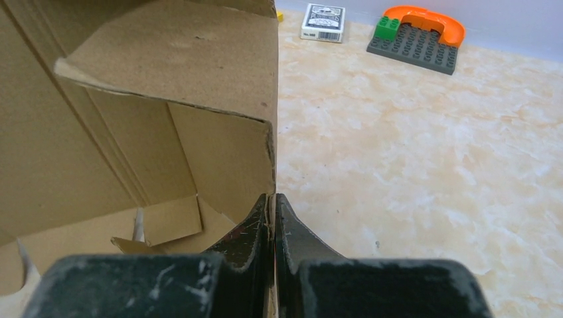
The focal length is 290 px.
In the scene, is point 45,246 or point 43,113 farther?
point 45,246

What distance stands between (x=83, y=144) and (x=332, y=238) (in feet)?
0.656

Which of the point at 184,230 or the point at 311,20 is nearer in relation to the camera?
the point at 184,230

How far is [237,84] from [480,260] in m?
0.253

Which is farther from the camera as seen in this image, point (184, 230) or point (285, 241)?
point (184, 230)

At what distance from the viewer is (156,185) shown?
231mm

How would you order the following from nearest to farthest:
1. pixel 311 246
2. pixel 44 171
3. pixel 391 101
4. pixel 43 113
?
pixel 311 246 → pixel 43 113 → pixel 44 171 → pixel 391 101

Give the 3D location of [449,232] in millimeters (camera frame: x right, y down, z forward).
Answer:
(152, 65, 258)

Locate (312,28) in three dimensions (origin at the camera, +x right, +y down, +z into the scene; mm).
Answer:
(48, -207, 447)

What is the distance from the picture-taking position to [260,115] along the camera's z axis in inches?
4.41

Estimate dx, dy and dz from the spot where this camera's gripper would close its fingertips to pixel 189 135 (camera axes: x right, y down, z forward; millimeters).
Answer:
(-58, -38, 44)

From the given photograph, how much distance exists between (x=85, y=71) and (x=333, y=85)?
316 millimetres

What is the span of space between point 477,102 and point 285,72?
0.259 m

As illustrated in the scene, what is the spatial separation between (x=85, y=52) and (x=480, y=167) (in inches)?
13.98

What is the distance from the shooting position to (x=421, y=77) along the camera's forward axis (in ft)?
1.337

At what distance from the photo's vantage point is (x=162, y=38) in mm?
129

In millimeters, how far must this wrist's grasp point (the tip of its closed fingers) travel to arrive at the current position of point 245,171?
36

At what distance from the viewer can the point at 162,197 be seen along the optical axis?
244 millimetres

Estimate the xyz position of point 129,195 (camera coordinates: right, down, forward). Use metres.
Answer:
(-0.123, 0.028, 0.230)

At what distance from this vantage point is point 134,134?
19.0cm

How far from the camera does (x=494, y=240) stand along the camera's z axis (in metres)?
0.254

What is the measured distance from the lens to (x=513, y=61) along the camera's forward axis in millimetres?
441

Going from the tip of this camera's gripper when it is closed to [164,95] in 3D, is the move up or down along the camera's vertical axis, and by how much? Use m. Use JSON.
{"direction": "up", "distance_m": 0.046}

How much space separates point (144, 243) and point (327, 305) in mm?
234

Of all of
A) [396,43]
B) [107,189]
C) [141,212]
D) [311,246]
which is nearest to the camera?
[311,246]

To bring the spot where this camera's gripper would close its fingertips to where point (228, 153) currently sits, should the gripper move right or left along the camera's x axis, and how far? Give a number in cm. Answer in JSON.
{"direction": "left", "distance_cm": 2.9}

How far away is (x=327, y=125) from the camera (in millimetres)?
338
